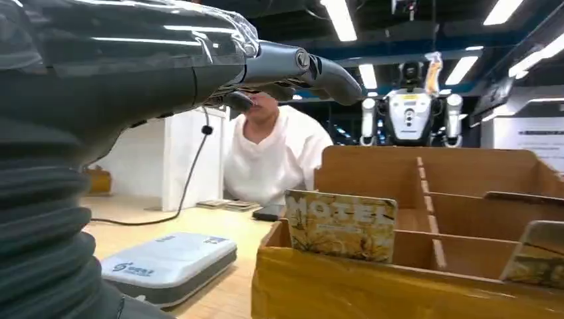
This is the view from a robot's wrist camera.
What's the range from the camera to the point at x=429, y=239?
Approximately 166 millimetres
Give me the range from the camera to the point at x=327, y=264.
Approximately 153 millimetres
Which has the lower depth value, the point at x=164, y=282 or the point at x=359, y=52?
The point at x=164, y=282
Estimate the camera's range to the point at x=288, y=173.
Approximately 1007 millimetres
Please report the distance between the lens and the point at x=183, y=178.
Approximately 654 millimetres
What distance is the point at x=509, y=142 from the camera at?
Approximately 5181 millimetres
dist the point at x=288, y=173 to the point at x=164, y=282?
Approximately 796 millimetres
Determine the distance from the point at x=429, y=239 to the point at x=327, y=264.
Approximately 64 millimetres
